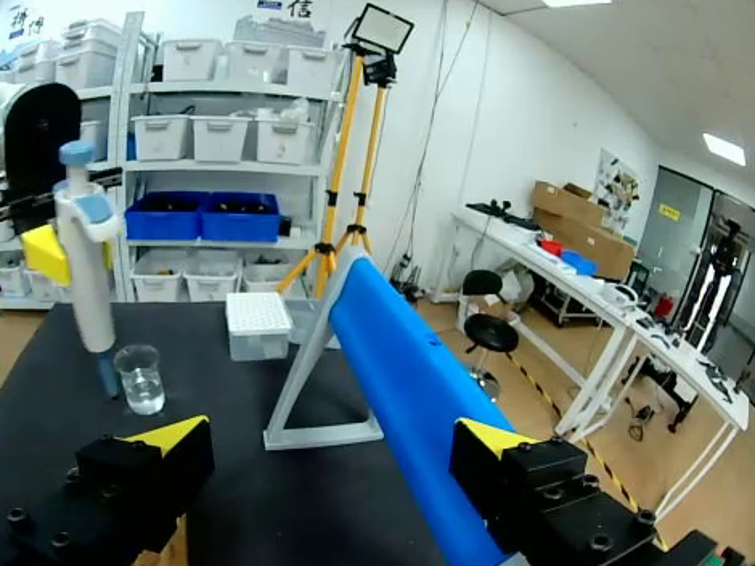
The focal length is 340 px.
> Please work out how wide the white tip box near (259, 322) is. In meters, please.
0.106 meters
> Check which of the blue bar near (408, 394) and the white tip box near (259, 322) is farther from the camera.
The white tip box, I'd say.
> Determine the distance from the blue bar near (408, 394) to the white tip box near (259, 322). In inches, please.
They're about 15.8 inches apart.
